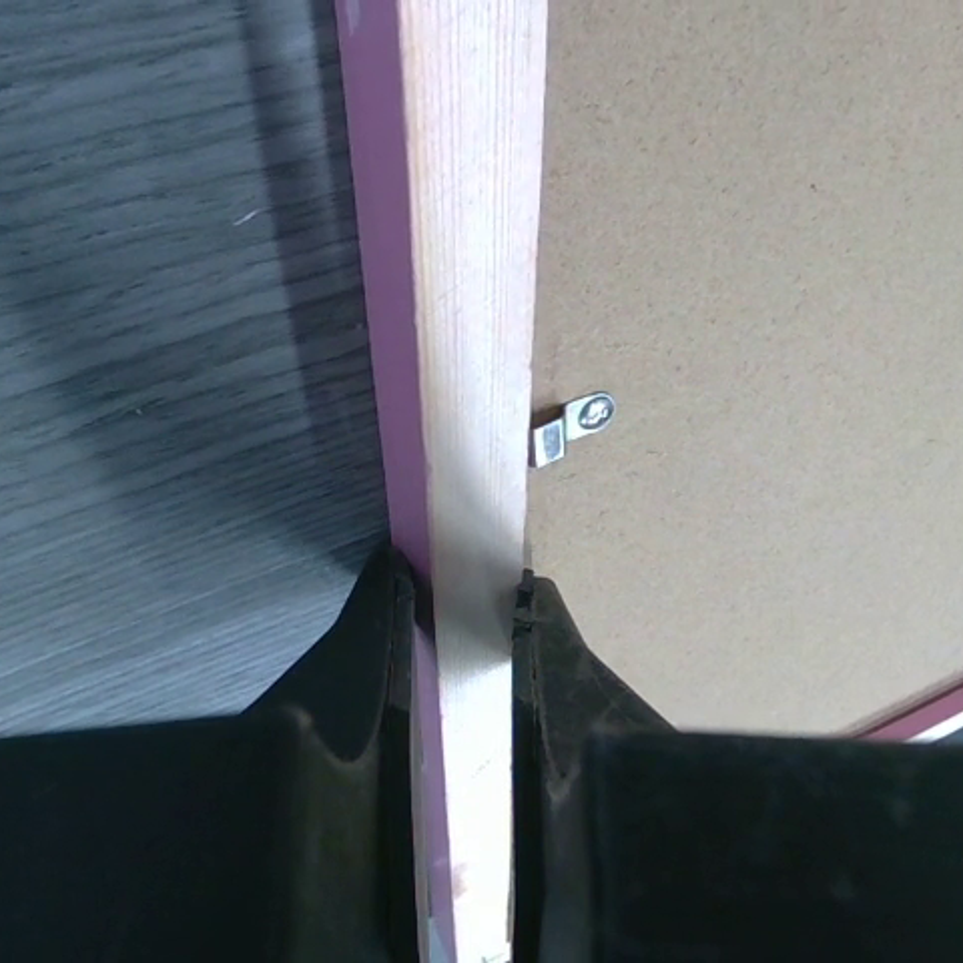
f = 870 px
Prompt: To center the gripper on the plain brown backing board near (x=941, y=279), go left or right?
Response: right

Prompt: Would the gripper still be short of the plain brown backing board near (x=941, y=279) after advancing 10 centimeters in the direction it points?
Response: No

